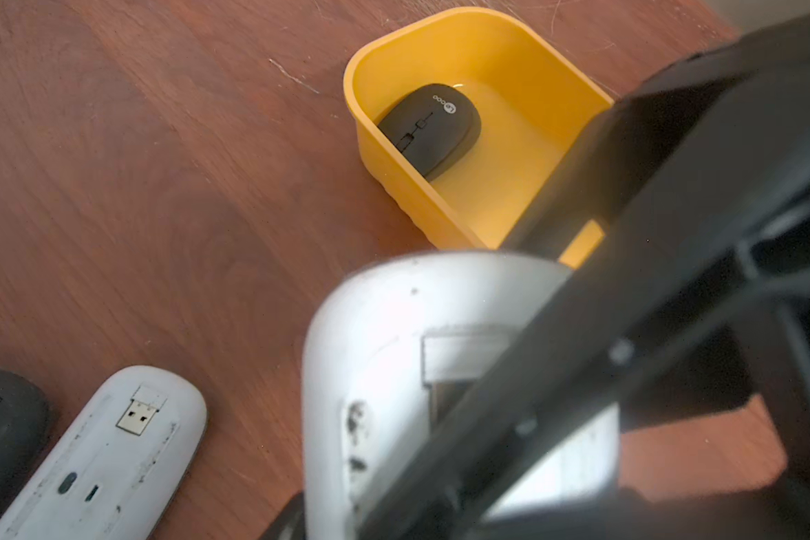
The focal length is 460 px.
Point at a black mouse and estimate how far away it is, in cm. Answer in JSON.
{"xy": [429, 125], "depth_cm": 34.5}
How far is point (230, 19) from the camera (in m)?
0.40
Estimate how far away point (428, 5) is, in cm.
46.0
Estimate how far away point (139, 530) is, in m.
0.21
